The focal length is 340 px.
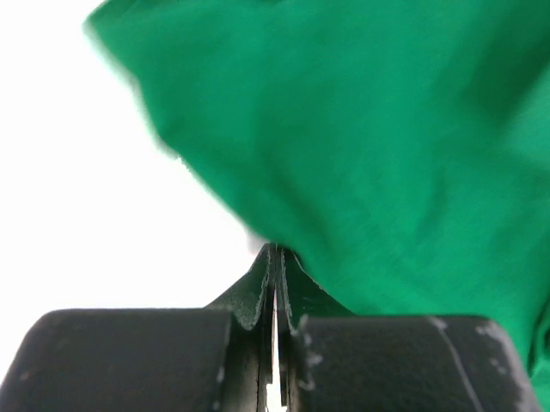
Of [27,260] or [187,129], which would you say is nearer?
[187,129]

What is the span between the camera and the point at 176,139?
133 millimetres

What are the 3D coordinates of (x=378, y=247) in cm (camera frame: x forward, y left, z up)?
(15.4, -4.5, -1.8)

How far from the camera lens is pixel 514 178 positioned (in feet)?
0.474

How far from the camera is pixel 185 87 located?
4.96 inches

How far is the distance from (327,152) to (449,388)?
0.115 metres

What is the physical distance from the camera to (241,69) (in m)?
0.124

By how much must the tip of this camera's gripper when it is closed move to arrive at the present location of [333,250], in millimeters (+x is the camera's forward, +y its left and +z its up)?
(4, -26, -1)

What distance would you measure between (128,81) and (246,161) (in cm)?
5.4

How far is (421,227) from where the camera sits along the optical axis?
15.2 centimetres

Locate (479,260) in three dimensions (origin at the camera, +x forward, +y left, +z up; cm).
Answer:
(15.9, -9.5, -2.5)

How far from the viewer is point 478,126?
138 millimetres

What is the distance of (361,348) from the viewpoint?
0.103 ft

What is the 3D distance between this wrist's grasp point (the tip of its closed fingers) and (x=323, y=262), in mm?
24

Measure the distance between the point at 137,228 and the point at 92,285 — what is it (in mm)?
39

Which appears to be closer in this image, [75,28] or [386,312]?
[75,28]

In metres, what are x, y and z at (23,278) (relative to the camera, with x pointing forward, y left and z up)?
(0.155, 0.119, -0.033)

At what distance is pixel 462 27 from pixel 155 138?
4.92 inches

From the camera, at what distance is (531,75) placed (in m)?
0.128

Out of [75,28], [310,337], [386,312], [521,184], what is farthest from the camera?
[386,312]

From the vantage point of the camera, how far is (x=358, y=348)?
3.1 cm

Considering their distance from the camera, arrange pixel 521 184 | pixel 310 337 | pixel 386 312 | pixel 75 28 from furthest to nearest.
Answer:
pixel 386 312 > pixel 521 184 > pixel 75 28 > pixel 310 337

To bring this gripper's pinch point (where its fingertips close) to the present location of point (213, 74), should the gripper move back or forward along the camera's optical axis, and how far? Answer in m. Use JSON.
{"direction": "back", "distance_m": 0.025}

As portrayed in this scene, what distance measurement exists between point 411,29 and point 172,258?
0.136m

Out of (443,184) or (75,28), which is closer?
(75,28)

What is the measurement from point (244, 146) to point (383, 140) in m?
0.057

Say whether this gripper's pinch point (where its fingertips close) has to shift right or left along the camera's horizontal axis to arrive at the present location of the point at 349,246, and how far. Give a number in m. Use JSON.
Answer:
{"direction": "right", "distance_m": 0.033}
